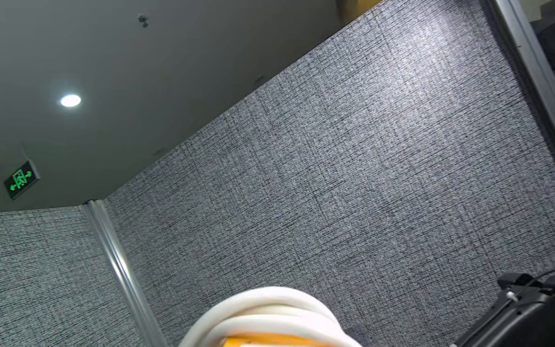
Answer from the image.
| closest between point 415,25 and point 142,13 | Point 415,25 |
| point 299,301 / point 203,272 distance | 28.9 inches |
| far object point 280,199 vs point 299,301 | Point 280,199 |
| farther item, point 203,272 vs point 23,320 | Point 203,272 |
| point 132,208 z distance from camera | 33.3 inches |
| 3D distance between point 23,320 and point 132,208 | 13.1 inches |
